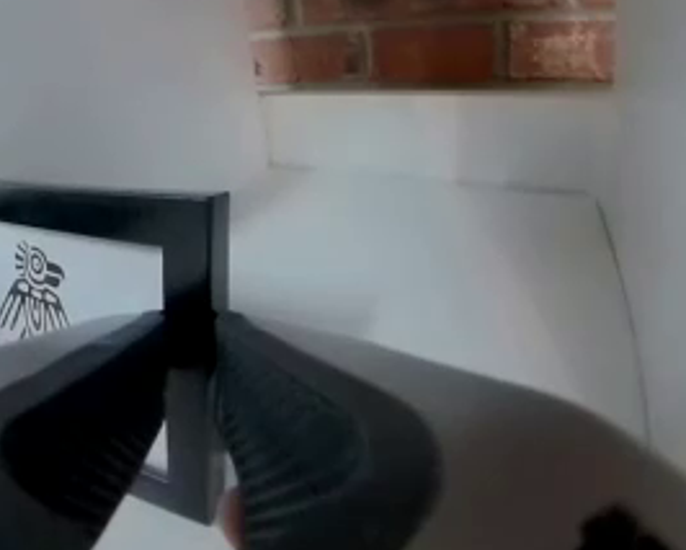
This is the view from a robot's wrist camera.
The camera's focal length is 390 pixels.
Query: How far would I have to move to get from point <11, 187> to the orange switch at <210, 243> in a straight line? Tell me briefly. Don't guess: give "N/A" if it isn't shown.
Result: N/A
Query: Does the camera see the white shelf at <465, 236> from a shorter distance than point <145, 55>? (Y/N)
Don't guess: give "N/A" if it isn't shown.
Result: N
